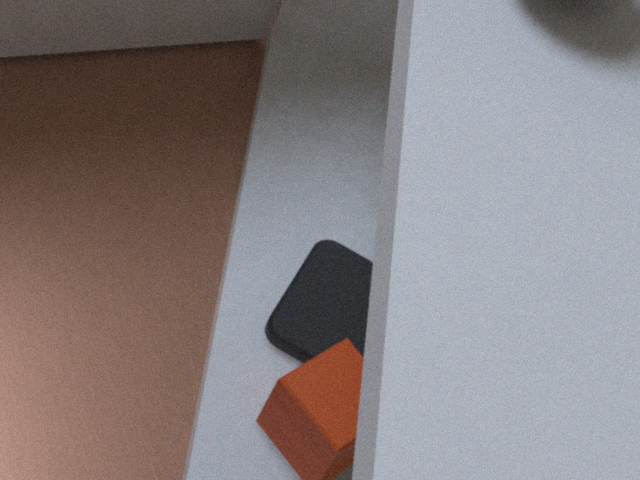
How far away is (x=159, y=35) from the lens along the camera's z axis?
2.154 feet

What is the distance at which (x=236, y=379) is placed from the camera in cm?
54.1

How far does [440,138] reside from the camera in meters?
0.28

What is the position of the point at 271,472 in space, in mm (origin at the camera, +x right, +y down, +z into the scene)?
(-21, 99, 520)

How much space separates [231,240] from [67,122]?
10.7cm

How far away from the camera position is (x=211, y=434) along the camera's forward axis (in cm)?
52.2

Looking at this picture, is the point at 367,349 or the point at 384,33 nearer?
the point at 367,349

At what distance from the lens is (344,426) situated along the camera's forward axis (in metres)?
0.50

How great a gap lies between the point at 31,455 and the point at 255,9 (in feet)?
0.93

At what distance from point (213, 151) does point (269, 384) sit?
5.75 inches

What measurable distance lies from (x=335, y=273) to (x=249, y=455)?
0.10 metres

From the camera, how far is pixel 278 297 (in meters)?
0.57

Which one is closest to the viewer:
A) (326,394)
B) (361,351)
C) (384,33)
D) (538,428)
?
(538,428)

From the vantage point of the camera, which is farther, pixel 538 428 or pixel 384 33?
pixel 384 33

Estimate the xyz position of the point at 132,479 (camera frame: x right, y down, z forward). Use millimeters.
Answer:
(-79, 101, 515)

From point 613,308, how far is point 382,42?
433mm

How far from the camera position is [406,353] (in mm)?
239

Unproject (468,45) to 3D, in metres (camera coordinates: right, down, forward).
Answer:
(0.036, -0.048, 0.299)

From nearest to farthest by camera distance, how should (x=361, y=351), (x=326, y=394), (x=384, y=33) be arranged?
(x=326, y=394) < (x=361, y=351) < (x=384, y=33)

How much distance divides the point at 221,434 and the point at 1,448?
9.2 cm

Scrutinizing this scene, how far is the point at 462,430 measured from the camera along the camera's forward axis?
23.2cm

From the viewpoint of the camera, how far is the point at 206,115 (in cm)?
64.8
